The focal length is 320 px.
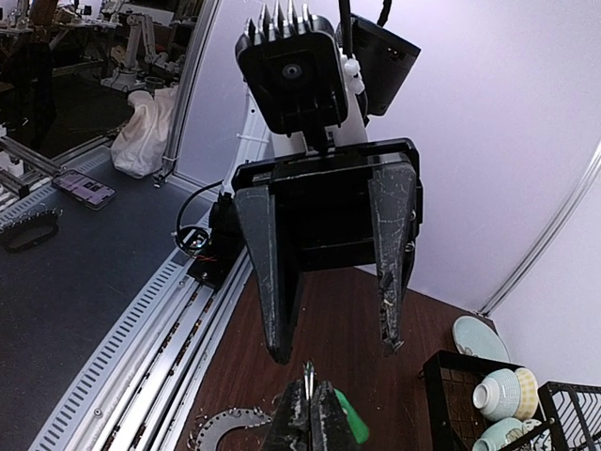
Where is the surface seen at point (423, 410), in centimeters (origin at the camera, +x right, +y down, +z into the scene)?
(21.7, 34.2, 48.6)

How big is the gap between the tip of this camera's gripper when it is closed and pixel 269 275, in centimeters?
5.1

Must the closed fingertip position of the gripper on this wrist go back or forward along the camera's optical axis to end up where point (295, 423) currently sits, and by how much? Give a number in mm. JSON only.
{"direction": "back", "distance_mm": 25}

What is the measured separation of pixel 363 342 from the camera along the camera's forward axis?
583 millimetres

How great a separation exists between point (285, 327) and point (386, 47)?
0.17m

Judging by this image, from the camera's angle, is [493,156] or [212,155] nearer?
[493,156]

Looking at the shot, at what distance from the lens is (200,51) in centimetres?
62.8

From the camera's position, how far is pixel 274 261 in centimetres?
13.2

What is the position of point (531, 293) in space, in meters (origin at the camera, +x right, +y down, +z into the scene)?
(0.620, 0.193, 0.700)

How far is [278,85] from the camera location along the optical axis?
0.12m

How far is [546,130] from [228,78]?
76.5 cm

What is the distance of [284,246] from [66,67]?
13.118 ft

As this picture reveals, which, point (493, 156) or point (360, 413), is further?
point (493, 156)

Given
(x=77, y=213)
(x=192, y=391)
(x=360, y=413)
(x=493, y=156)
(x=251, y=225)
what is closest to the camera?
(x=251, y=225)

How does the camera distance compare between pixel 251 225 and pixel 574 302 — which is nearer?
pixel 251 225

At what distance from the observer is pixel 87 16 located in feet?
8.52

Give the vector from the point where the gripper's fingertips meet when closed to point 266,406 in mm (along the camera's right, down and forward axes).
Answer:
(-57, 213, 318)

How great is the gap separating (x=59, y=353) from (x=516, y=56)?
998 millimetres

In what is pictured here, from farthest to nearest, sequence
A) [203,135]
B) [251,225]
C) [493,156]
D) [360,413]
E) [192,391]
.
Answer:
[203,135]
[493,156]
[360,413]
[192,391]
[251,225]

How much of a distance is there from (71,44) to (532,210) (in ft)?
13.72

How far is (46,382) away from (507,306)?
3.460 ft

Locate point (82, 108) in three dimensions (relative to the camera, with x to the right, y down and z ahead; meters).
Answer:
(-2.059, -1.057, 2.321)

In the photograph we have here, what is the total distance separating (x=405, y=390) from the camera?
0.51 metres

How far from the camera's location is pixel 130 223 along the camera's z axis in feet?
1.95

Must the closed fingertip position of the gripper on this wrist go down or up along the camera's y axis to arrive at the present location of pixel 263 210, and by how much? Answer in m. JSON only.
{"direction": "up", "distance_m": 0.060}

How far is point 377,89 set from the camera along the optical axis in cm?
19.7

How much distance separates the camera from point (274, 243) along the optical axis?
5.37 inches
